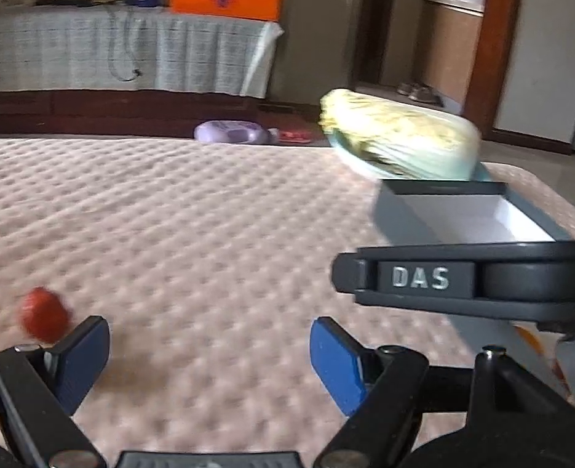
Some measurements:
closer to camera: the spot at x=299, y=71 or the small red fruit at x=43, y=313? small red fruit at x=43, y=313
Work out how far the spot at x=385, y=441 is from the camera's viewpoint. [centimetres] 6.9
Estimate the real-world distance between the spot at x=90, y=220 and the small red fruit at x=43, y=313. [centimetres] 14.4
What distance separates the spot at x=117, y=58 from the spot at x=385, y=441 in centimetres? 177.7
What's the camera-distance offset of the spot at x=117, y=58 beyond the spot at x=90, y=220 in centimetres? 120.7
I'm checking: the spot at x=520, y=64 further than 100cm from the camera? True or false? true
